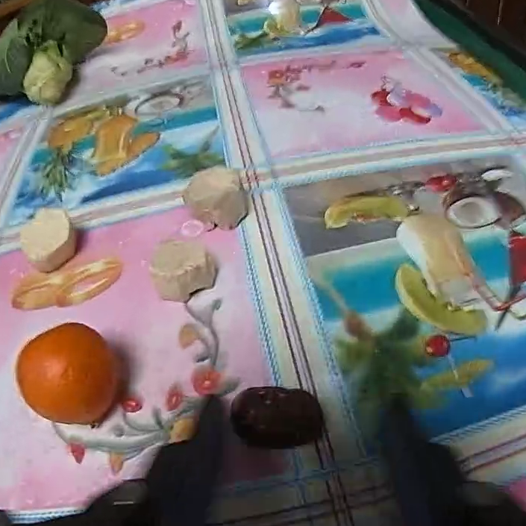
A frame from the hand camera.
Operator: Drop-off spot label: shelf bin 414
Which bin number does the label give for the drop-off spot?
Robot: Bin 414
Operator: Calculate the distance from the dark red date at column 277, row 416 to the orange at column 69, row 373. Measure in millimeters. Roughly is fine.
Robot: 60 mm
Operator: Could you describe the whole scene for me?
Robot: A table is covered with a colorful cloth printed with fruit, flowers and beach scenes in pink and blue squares. An orange fruit, a dark reddish-brown oval item and three pale, chunky pieces sit on it, with a leafy green vegetable at the far left. Dark, blurry gripper fingers reach in from the bottom edge.
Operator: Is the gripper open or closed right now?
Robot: It's open.
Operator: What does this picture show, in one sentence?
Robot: A gripper's view of a patterned tablecloth with an orange fruit, a dark oval item, three pale chunks and a leafy green vegetable on it.
